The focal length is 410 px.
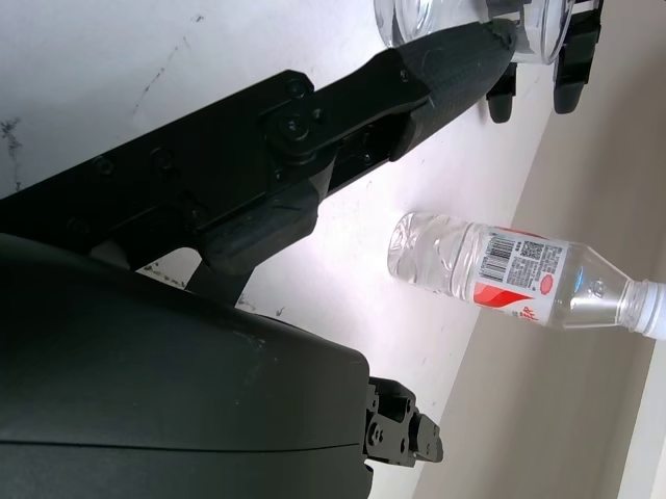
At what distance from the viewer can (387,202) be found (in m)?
0.276

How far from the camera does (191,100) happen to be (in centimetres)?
13.3

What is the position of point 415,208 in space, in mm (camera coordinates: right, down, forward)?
(58, -33, 321)

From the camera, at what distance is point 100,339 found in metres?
0.054

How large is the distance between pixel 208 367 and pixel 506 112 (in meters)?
0.423

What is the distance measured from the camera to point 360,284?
10.82 inches

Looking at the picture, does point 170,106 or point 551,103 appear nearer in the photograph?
point 170,106

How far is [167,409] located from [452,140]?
341 mm

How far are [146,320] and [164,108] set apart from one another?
90mm

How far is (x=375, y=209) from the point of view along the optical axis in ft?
0.859

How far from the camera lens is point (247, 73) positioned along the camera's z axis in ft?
0.490

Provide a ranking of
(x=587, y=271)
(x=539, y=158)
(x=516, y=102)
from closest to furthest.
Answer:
(x=587, y=271) < (x=516, y=102) < (x=539, y=158)

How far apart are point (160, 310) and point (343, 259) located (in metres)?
0.186

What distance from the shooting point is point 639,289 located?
0.244 m

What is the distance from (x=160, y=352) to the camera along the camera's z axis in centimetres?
6.1

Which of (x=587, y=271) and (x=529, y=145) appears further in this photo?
(x=529, y=145)

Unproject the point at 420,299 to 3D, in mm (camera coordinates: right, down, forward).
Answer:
(77, 48, 398)

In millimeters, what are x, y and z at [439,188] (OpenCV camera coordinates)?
(86, -54, 359)

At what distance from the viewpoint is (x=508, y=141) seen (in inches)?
21.63

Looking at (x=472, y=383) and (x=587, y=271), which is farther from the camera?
(x=472, y=383)

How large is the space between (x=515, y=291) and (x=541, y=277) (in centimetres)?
1.7

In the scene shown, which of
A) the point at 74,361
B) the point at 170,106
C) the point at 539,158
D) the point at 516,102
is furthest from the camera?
the point at 539,158

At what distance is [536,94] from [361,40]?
0.536 metres
